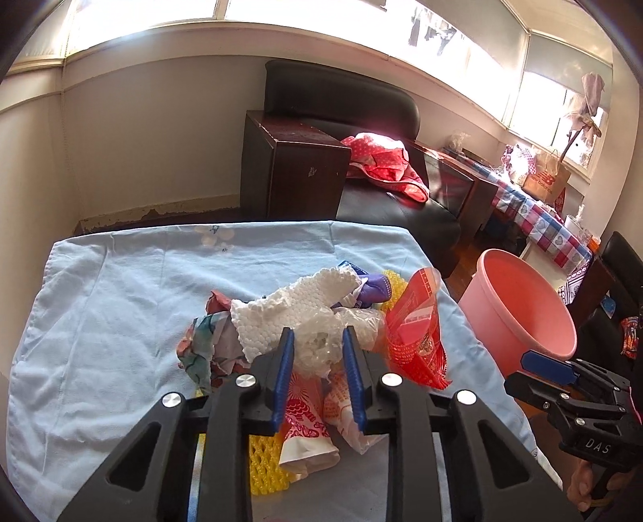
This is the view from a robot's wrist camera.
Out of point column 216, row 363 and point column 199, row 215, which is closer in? point column 216, row 363
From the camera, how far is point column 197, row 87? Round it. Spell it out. seventy-three centimetres
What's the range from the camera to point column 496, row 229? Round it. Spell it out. one hundred seventy centimetres
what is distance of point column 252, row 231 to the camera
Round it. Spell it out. twenty-nine centimetres
